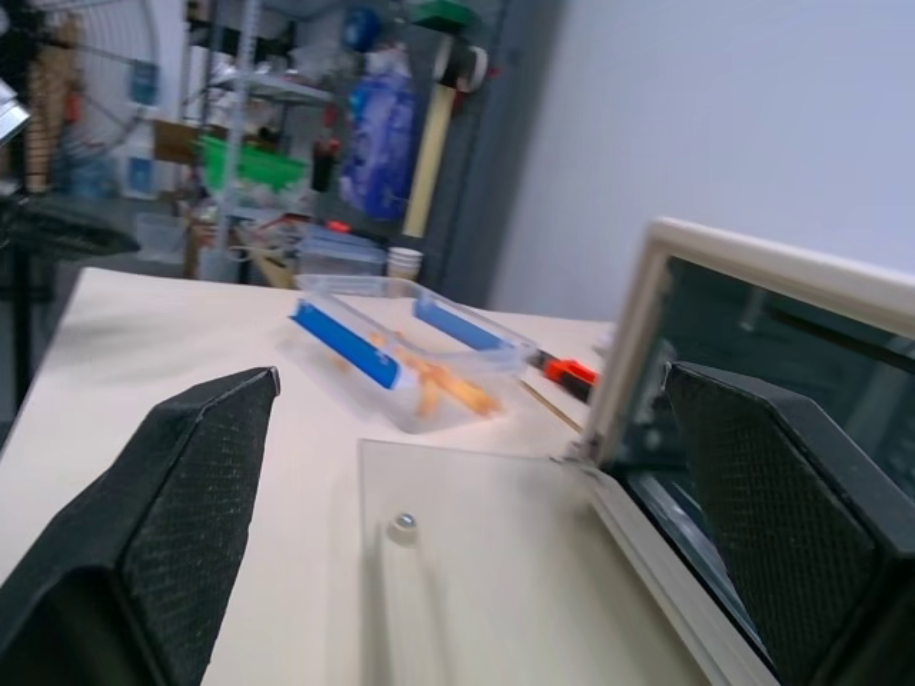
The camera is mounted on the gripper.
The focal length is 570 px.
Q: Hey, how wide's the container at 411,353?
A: 21.7 centimeters.
